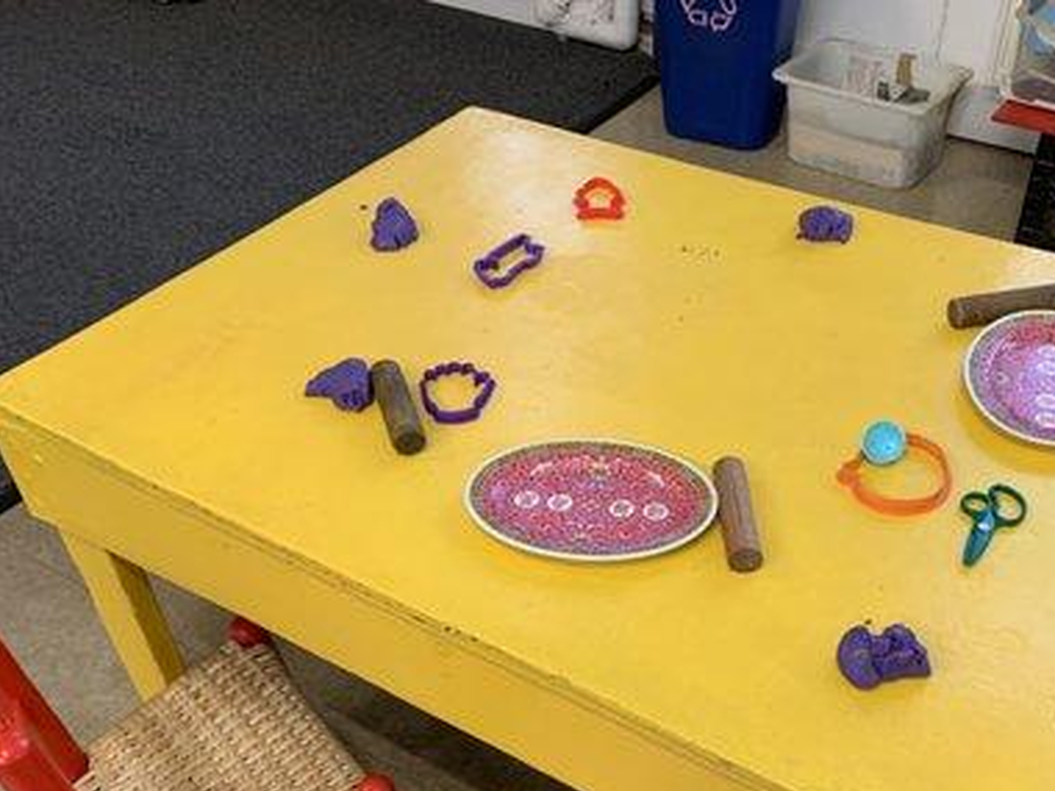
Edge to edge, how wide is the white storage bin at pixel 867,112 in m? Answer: Around 0.37 m
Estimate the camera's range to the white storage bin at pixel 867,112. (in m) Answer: Around 3.20 m
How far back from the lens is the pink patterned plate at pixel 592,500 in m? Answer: Around 1.48 m
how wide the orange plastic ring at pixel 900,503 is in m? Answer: Around 0.11 m
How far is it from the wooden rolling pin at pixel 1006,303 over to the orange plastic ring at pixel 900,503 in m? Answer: Around 0.33 m
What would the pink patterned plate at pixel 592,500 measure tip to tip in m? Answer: Around 0.23 m
